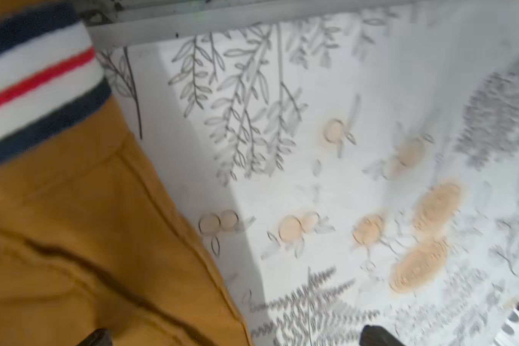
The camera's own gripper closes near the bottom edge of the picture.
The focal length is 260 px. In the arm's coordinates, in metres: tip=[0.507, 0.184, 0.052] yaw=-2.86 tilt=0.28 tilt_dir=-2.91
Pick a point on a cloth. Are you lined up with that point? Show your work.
Cloth: pixel (15, 256)
Where the gripper would land: (220, 293)
Offset right in the image: about -0.063 m
Offset up in the image: about 0.036 m
Image right, in the arm's axes = (cos(yaw), sin(yaw)) = (cos(-2.86), sin(-2.86)) = (-0.961, -0.278)
Image up, in the arm's axes = (-sin(yaw), cos(yaw)) = (0.278, -0.961)
Move = offset right * image right + offset up * image up = -0.063 * (-0.961, -0.278) + 0.036 * (0.278, -0.961) = (0.071, -0.017) m
New position = tip + move = (0.507, 0.184) + (0.071, -0.017) = (0.578, 0.167) m
Length of the move = sqrt(0.071^2 + (-0.017)^2) = 0.073 m
Lined up (within 0.02 m)? 0.073 >= 0.02, so no
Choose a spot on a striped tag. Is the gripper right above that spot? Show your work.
Striped tag: pixel (7, 87)
Where the gripper would land: (220, 293)
Offset right in the image: about -0.048 m
Offset up in the image: about 0.082 m
Image right, in the arm's axes = (cos(yaw), sin(yaw)) = (cos(-2.86), sin(-2.86)) = (-0.961, -0.278)
Image up, in the arm's axes = (-sin(yaw), cos(yaw)) = (0.278, -0.961)
Move = offset right * image right + offset up * image up = -0.048 * (-0.961, -0.278) + 0.082 * (0.278, -0.961) = (0.069, -0.065) m
New position = tip + move = (0.507, 0.184) + (0.069, -0.065) = (0.576, 0.119) m
Length of the move = sqrt(0.069^2 + (-0.065)^2) = 0.095 m
Lined up (within 0.02 m)? 0.095 >= 0.02, so no
